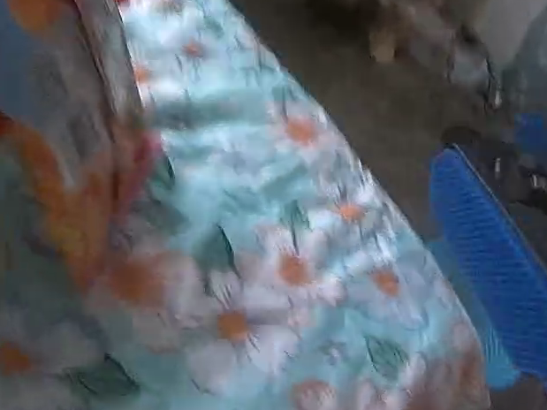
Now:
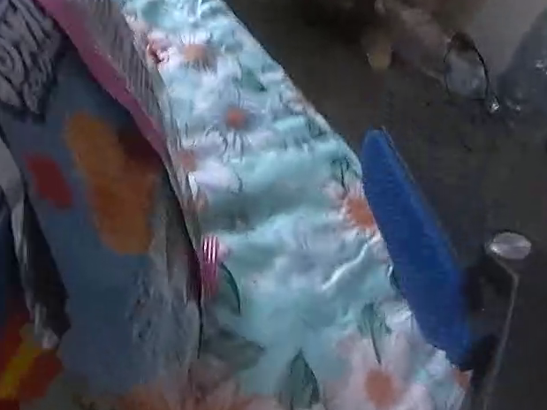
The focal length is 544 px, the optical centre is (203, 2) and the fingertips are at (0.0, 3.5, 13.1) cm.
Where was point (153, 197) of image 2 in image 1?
[58, 13]
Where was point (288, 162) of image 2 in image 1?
[235, 86]
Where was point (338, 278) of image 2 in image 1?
[267, 178]
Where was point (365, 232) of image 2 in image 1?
[295, 145]
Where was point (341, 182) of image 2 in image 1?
[282, 106]
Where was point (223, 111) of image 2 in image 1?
[181, 43]
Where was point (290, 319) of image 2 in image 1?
[215, 201]
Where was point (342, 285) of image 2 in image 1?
[269, 184]
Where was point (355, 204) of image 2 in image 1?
[293, 125]
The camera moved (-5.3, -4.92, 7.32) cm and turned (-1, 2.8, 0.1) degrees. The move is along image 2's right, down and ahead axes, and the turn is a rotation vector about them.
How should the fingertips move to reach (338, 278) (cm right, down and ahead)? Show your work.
Same point in image 1: (267, 178)
Lens distortion: too large to triangulate
Estimated depth ~ 27.7 cm
Right of the camera ~ 7.8 cm
Down from the camera ~ 15.9 cm
Offset = (right, down, depth) - fingertips = (7.8, 15.9, 27.7) - (0.0, 3.5, 13.1) = (7.8, 12.4, 14.6) cm
If I closed now, would that point be between the fingertips? no
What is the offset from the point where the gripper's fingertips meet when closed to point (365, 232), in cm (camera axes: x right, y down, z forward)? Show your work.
Same point in image 1: (295, 145)
Lens distortion: too large to triangulate
Estimated depth ~ 31.6 cm
Right of the camera ~ 10.4 cm
Down from the camera ~ 14.8 cm
Offset = (right, down, depth) - fingertips = (10.4, 14.8, 31.6) - (0.0, 3.5, 13.1) = (10.4, 11.3, 18.5) cm
If I closed now, would that point be between the fingertips? no
